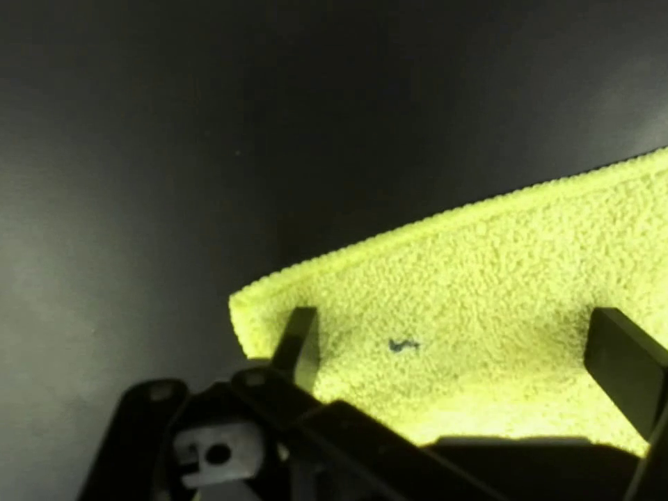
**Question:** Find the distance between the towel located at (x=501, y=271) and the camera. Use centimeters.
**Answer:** 15.1cm

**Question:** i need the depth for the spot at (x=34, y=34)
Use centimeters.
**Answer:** 14.3cm

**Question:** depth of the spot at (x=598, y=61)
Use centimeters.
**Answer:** 14.4cm

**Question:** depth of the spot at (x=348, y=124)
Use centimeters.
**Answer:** 14.8cm

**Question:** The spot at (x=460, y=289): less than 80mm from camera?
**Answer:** no

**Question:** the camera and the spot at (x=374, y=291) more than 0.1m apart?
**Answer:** yes

